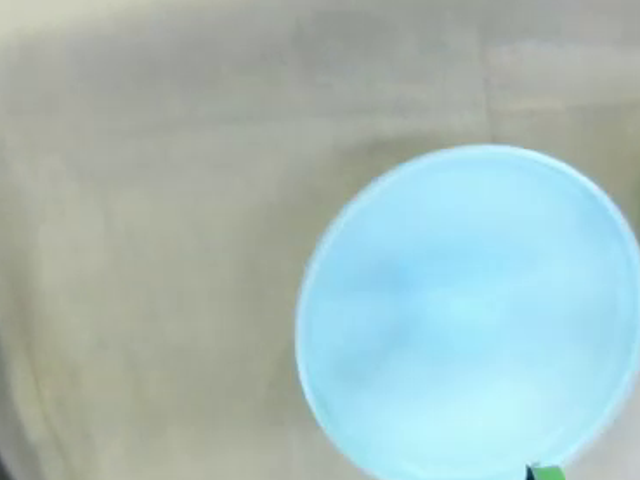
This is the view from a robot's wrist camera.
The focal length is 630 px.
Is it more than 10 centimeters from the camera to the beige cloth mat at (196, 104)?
Yes.
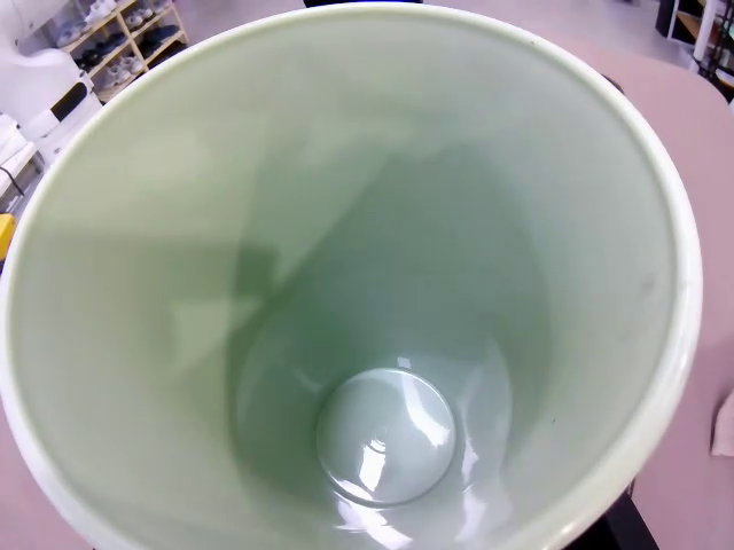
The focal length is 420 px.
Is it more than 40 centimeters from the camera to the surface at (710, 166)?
No.
